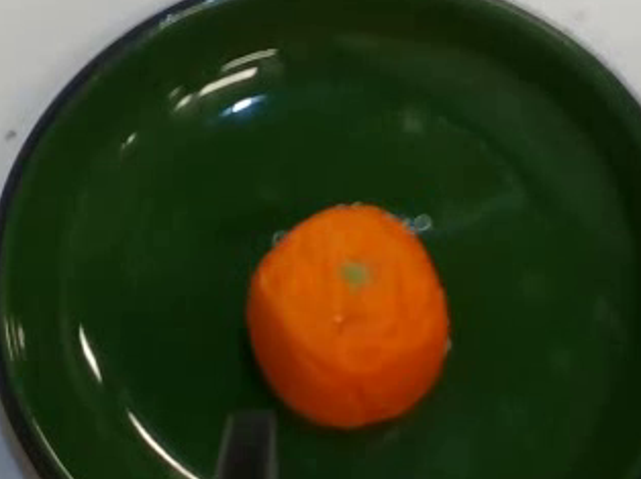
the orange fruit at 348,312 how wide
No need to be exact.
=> 6cm
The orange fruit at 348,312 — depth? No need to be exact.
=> 36cm
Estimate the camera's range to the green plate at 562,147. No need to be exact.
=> 43cm
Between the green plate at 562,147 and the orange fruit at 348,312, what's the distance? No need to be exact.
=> 11cm
